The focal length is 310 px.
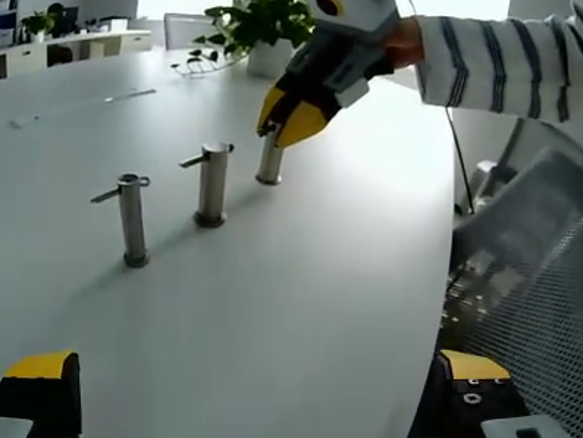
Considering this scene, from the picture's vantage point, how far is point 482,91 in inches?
10.27

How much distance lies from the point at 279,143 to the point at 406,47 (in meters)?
0.16

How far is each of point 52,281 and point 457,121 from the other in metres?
2.52

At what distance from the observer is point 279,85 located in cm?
27.6

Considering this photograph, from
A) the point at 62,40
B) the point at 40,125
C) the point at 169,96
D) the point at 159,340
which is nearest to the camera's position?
the point at 159,340

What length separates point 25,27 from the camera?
1.78 metres

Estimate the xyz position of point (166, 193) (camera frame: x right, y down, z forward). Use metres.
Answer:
(-0.114, -0.024, 0.268)

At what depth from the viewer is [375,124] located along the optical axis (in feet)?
2.18

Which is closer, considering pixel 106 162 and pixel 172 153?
pixel 106 162

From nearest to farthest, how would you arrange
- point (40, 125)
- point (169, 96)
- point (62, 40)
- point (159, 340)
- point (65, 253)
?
point (159, 340) → point (65, 253) → point (40, 125) → point (169, 96) → point (62, 40)

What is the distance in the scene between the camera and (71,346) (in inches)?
5.10

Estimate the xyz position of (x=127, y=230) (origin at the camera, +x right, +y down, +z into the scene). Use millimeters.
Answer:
(-102, 7, 175)

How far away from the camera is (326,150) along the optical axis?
1.442 ft

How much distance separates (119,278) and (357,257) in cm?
18.4

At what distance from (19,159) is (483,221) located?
0.55m

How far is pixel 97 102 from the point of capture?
450mm

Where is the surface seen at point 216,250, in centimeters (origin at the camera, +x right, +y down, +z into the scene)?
(-5.5, 2.3, 22.4)

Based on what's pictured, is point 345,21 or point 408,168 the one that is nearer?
point 345,21

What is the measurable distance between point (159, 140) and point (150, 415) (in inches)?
12.86

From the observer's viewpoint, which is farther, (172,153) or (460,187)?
(460,187)

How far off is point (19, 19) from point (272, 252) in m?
5.54

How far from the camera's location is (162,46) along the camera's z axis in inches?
125.83

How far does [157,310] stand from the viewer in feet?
0.55
